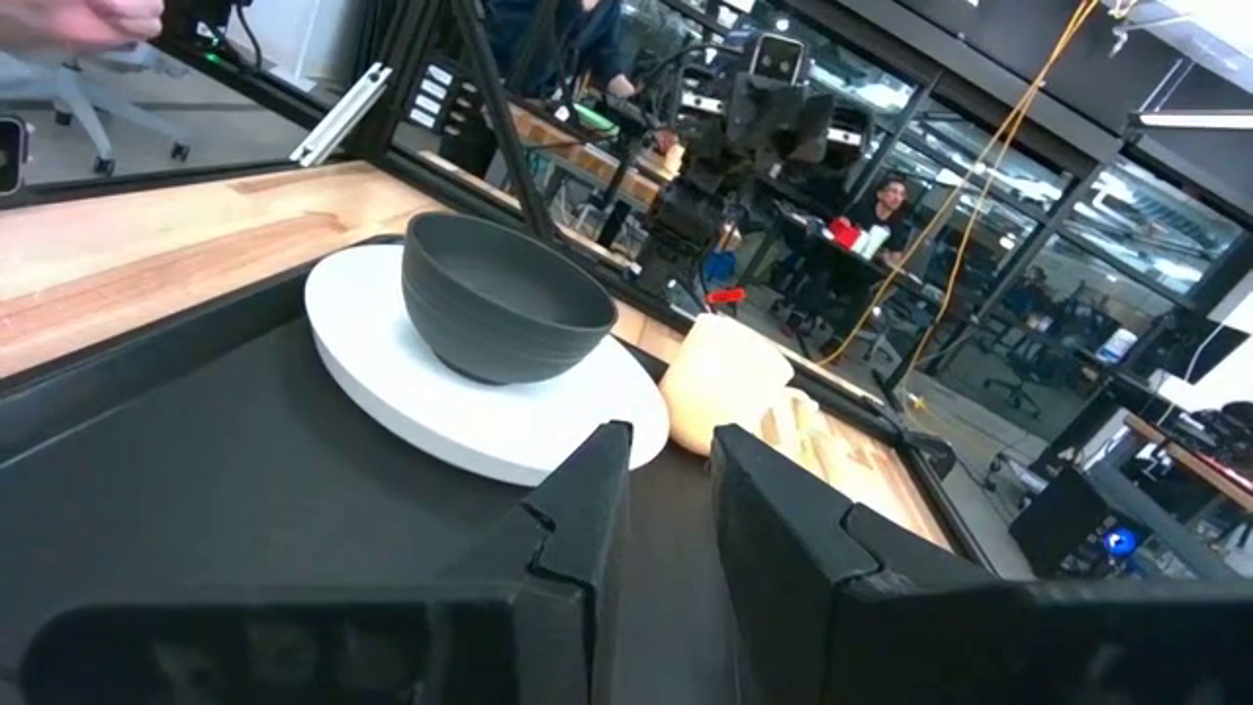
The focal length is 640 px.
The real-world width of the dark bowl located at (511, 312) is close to 13 cm.
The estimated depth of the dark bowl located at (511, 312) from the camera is 37 cm.
